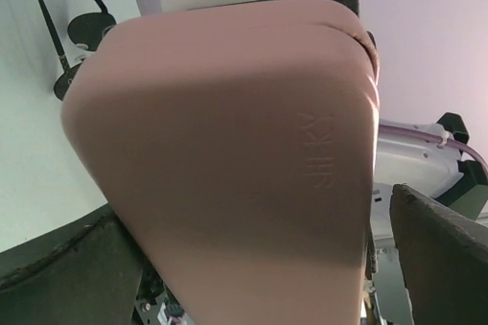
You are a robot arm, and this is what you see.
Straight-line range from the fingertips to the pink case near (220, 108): 2.8 in.
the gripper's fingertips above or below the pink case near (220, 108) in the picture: Below.
